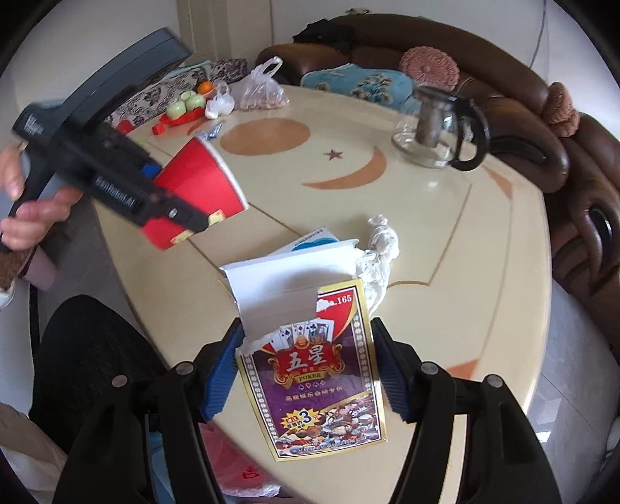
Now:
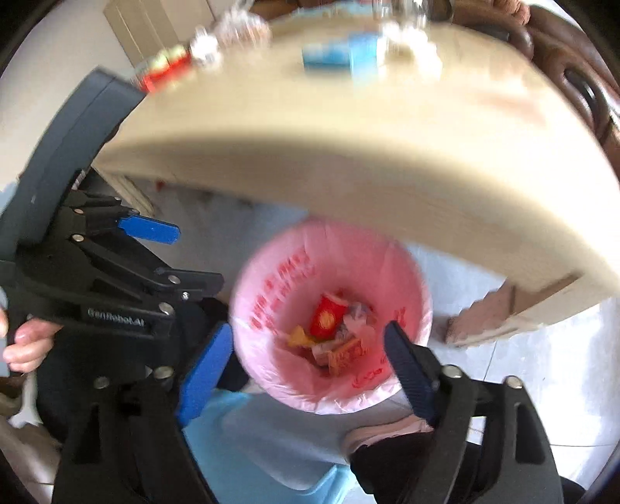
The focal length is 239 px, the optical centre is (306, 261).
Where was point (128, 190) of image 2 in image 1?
hidden
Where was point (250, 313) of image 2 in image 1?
hidden
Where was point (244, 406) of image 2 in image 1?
hidden
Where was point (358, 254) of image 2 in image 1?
hidden
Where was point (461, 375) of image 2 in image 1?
on the gripper
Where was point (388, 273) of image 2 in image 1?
hidden
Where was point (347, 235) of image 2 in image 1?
hidden
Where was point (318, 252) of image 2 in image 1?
hidden
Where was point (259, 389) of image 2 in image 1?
hidden
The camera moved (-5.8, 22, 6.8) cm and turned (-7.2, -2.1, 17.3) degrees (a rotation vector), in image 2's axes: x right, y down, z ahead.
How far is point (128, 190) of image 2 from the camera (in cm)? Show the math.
In image 1: hidden, so can't triangulate
Depth by eye: about 76.7 cm
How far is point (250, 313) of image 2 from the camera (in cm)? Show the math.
In image 1: hidden, so can't triangulate
Depth by eye: about 33.8 cm
